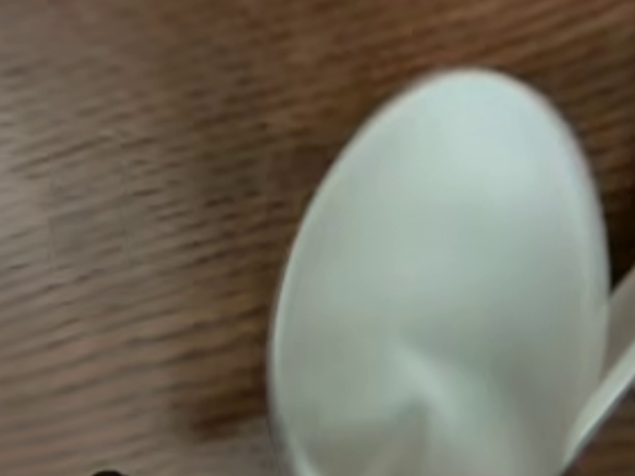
- Camera distance of point column 369, row 388?
- 94 millimeters.
- what is distance of point column 365, row 297 to the camera
- 92 millimeters.
- Estimate, in the real 3D scene, the distance from point column 174, row 388 to point column 167, row 197.
- 27 millimeters.
- the depth at point column 454, row 347?
- 91 millimeters.
- Report the depth value at point column 174, row 388.
- 103 millimeters.
